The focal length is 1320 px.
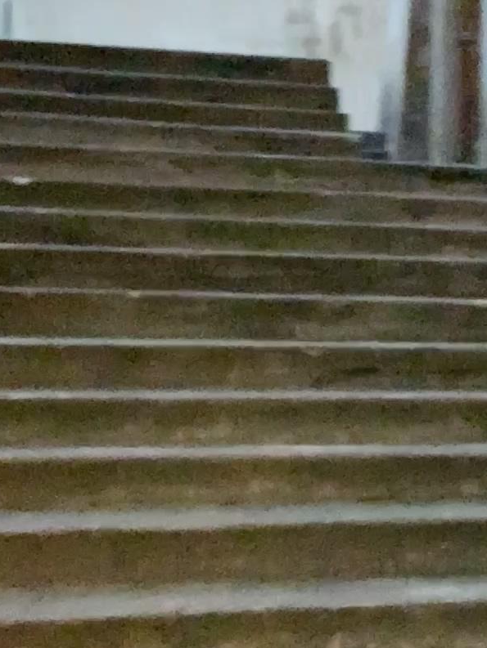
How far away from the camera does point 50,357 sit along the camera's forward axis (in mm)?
4271

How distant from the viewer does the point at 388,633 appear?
3188mm

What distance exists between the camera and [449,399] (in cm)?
421

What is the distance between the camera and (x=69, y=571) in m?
3.29

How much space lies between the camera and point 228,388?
13.7 feet

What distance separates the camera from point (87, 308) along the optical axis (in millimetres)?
4568
